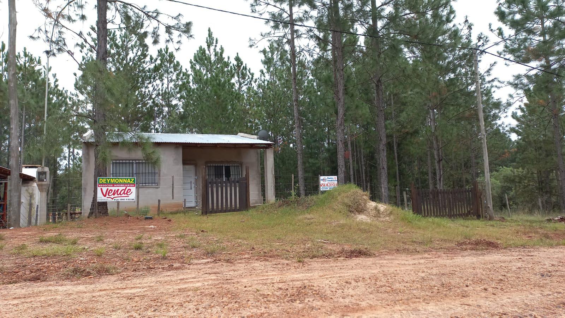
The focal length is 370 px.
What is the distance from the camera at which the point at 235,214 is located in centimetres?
1257

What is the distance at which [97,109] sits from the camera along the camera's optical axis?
1166 cm

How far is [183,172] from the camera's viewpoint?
17.2 meters

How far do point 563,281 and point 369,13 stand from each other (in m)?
11.6

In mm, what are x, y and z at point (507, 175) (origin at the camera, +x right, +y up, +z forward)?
(16078, -1183, 26094)

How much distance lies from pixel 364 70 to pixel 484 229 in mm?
8403

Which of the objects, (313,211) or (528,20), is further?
(528,20)

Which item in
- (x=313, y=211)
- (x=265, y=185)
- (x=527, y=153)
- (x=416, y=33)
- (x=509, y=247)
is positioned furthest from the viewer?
(x=527, y=153)

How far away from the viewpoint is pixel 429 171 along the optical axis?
23.8 metres

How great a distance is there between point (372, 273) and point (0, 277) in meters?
4.96

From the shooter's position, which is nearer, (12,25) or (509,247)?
(509,247)

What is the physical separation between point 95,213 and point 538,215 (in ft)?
62.9

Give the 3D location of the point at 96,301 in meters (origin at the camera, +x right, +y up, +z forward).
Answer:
(-1.98, -1.51, 3.89)

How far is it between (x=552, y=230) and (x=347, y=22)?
9.51 metres

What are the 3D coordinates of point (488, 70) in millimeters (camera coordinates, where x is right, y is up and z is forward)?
(11234, 4841, 19984)

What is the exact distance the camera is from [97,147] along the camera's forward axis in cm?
1177

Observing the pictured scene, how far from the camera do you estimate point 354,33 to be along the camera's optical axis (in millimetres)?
11938

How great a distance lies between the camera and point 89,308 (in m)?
3.68

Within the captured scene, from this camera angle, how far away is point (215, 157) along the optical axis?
17.9m

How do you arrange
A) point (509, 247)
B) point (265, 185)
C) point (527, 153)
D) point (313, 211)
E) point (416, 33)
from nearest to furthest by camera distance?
point (509, 247), point (313, 211), point (416, 33), point (265, 185), point (527, 153)

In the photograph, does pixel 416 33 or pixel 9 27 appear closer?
pixel 9 27

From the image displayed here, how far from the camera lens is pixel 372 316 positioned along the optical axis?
346 cm

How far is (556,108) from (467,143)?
672 cm
